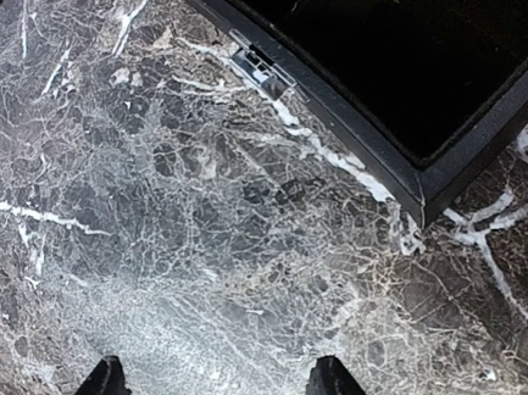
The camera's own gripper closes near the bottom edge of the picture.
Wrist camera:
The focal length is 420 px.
**Question:** How far should I advance the hand so its fingertips are level with the black case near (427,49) in cm?
**Answer:** 12.6 centimeters.

**Question:** Which side of the fingers is the black case on, and how far over in cm?
**Answer:** Right 9.0 centimeters.

